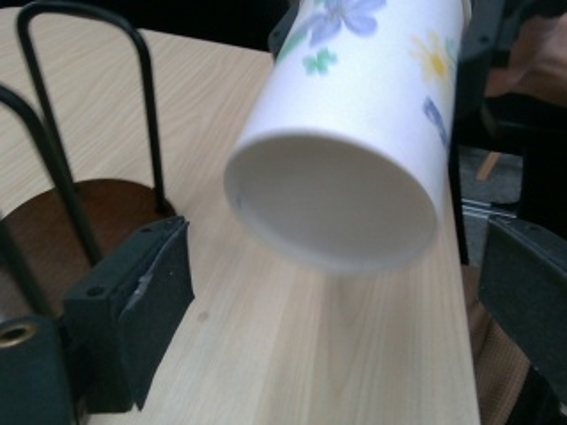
camera depth of the spot at [337, 200] (inches): 4
distance between the spot at [174, 135] and the spot at [502, 139] (inches): 11
closer to viewer the spot at [162, 372] vs the spot at [314, 277]: spot at [162, 372]
lens-to-spot at [201, 71] distance (inches): 18
sensor-to-spot at [502, 139] distance (inches): 13
the spot at [174, 135] depth (from camera) (inches): 14
the spot at [532, 103] observed depth (inches): 13
